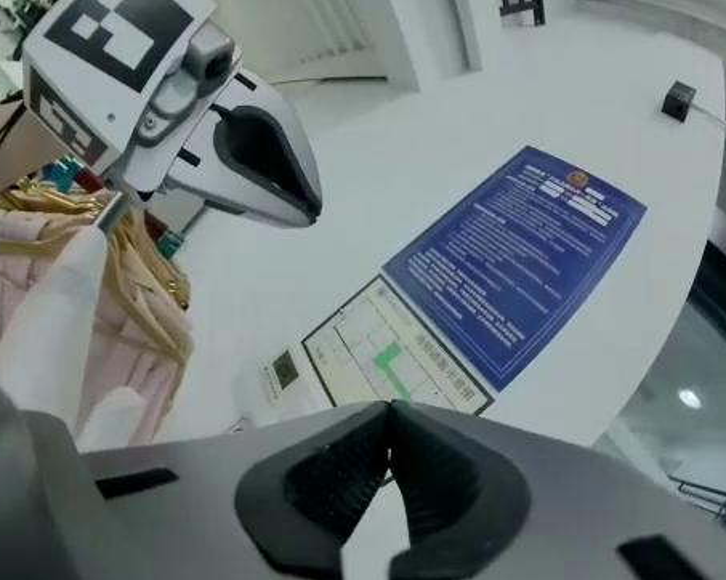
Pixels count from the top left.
spatial distance the spot at pixel (545, 140) to the spot at pixel (393, 305) (centimetres) = 54.7
distance from the spot at pixel (229, 124) to the spot at pixel (295, 247) (centimetres) = 51.7
the spot at pixel (595, 390) z distance from camera (centimetres) = 23.0
more distant: the spot at pixel (229, 124) or the spot at pixel (286, 372) = spot at pixel (286, 372)
the spot at pixel (393, 305) depth value (centimetres) = 42.8
the spot at pixel (286, 372) to the spot at pixel (278, 394) dist (centimetres) = 4.8
estimated depth of the spot at pixel (295, 247) (centimetres) = 63.7
